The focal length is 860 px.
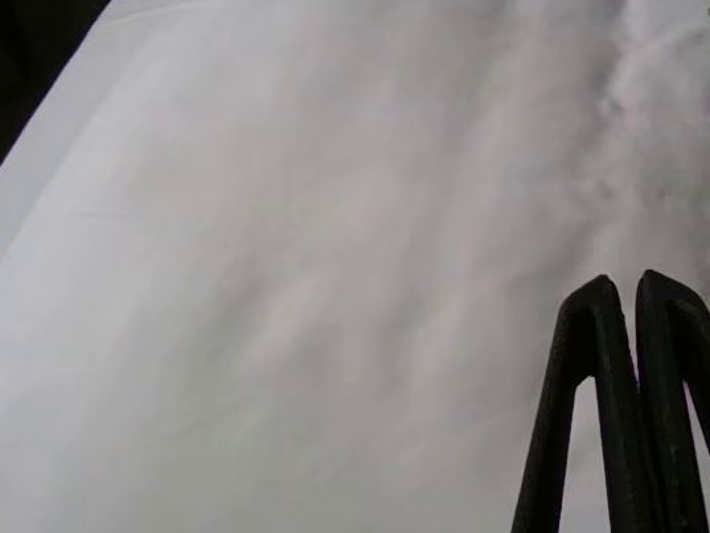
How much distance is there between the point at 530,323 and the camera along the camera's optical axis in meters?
0.34

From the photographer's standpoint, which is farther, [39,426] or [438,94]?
[438,94]

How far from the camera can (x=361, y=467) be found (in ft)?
1.00

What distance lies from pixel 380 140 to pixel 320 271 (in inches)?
3.37

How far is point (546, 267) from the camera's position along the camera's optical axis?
0.37 metres

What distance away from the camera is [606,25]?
0.49 m

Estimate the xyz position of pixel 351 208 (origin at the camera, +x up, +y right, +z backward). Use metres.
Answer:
(0.025, 0.000, -0.387)

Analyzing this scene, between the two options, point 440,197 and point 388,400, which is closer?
point 388,400

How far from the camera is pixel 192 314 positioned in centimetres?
34.7

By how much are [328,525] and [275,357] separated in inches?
2.82

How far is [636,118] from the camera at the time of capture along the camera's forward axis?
434 millimetres

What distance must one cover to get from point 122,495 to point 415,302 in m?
0.13

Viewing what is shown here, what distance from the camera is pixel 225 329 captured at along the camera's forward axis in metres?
0.34

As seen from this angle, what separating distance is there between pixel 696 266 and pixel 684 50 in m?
0.16

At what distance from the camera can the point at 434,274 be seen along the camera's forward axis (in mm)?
362

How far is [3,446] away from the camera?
1.020 feet

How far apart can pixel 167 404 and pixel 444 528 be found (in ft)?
0.35

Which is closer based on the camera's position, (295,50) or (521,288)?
(521,288)

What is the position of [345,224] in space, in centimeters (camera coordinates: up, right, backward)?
(1.7, -0.2, -38.1)

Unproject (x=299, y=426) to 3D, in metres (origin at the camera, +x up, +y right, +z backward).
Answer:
(-0.057, -0.019, -0.315)

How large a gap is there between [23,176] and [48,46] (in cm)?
128.8
